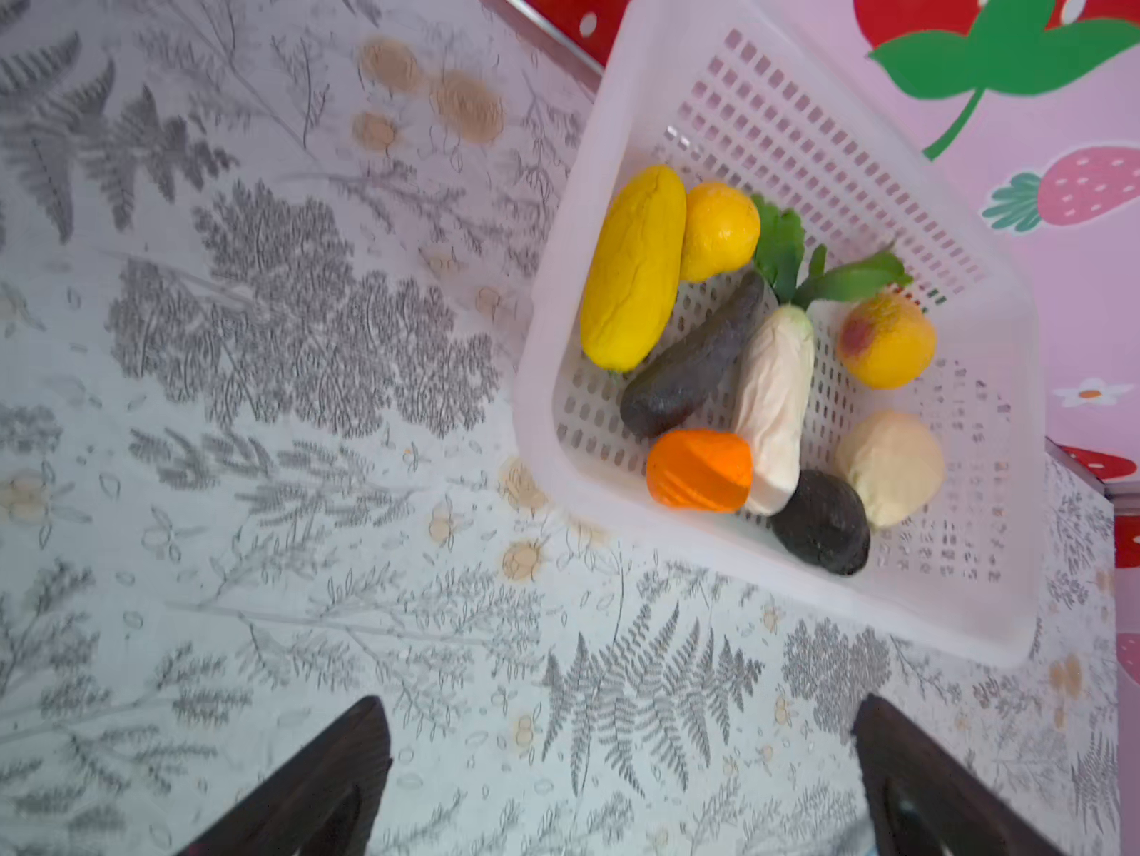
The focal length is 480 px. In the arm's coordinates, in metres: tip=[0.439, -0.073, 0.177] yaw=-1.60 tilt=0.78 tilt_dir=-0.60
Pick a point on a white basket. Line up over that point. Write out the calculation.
White basket: at (776, 97)
Where the gripper would land: (460, 612)
Offset right in the image ≈ 0.144 m
Offset up in the image ≈ 0.267 m
Image right, in the arm's axes = (cos(yaw), sin(yaw)) = (cos(-1.60), sin(-1.60)) = (-0.029, -1.000)
Image up, in the arm's axes = (-sin(yaw), cos(yaw)) = (1.000, -0.029)
Move = offset right × image right + offset up × image up = 0.144 × (-0.029, -1.000) + 0.267 × (1.000, -0.029) = (0.263, -0.152) m
Target = tip + move = (0.439, -0.073) + (0.263, -0.152) = (0.702, -0.225) m
Length of the move = √(0.263² + (-0.152)²) = 0.304 m
Lined up already (within 0.02 m)? 0.304 ≥ 0.02, so no
